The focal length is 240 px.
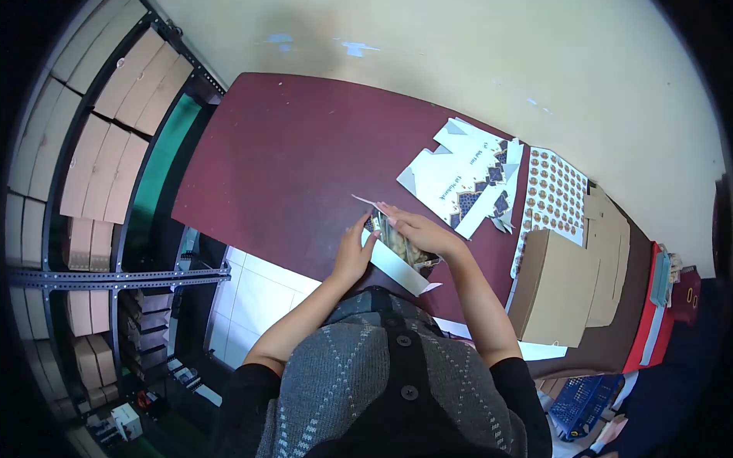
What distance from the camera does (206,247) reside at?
1274mm

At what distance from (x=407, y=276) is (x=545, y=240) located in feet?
1.273

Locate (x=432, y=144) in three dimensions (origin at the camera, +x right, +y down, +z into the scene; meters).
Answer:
(0.201, -0.258, 0.671)

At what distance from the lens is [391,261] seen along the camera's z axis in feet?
1.580

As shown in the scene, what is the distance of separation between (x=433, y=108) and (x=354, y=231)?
1.707 ft

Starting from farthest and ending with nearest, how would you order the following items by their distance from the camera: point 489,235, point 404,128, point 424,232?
1. point 404,128
2. point 489,235
3. point 424,232

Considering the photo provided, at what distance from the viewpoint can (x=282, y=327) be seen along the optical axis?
0.385m

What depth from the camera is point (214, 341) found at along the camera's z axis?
138.1cm

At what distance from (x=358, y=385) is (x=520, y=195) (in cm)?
71.9

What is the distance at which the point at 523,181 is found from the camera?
649 millimetres

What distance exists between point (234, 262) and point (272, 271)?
0.320 m

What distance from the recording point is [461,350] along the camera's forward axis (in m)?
0.273

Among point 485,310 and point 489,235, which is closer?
point 485,310

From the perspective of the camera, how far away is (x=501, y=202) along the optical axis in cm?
63.6

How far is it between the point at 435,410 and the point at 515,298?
504mm

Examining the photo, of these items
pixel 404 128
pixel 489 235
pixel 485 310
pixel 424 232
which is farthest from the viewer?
pixel 404 128

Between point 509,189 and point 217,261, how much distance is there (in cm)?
154.5

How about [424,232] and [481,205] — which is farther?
[481,205]

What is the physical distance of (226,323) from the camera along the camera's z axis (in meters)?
1.350

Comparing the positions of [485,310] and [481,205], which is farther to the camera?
[481,205]

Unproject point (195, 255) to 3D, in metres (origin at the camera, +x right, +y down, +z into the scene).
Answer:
(-1.154, 0.176, 1.287)

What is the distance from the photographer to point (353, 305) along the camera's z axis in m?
0.480

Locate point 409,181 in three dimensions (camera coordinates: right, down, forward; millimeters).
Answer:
(122, -136, 656)
